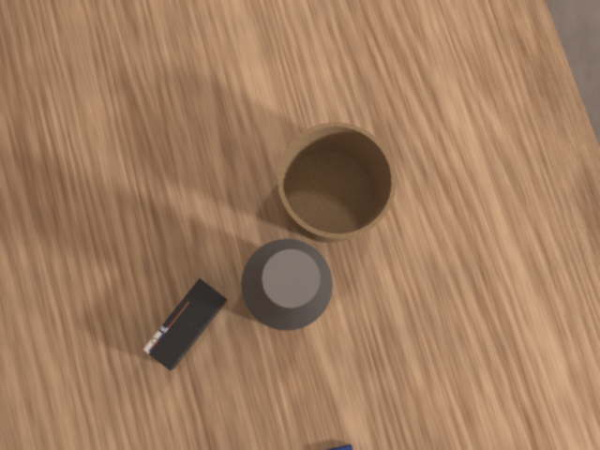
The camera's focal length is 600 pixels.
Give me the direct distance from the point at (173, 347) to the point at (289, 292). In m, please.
~0.163 metres.
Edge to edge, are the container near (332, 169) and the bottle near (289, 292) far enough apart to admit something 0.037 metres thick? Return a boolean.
False
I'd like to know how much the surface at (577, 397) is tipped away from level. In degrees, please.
~0 deg.
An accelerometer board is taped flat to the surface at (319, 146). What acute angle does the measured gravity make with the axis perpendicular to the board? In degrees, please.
~84 deg.
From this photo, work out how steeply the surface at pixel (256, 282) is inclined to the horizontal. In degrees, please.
~66 deg.
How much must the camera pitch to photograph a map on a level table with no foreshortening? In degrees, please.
~10 deg.
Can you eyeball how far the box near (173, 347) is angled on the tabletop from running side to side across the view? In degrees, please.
~53 deg.
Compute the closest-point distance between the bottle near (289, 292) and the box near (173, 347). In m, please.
~0.014 metres.
